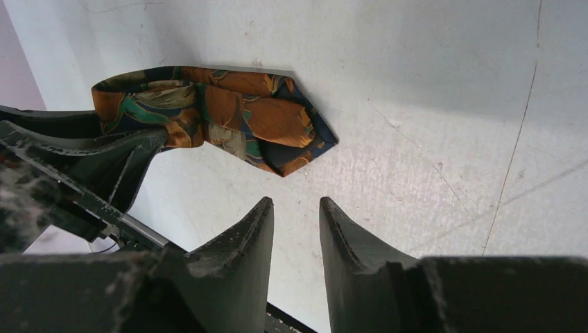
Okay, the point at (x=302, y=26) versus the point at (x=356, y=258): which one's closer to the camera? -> the point at (x=356, y=258)
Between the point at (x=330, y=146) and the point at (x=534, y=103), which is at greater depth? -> the point at (x=330, y=146)
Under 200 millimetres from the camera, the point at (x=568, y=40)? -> yes
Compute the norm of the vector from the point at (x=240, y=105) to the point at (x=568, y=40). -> 189 millimetres
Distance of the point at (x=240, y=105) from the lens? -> 229 millimetres
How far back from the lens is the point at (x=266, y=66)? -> 219 millimetres
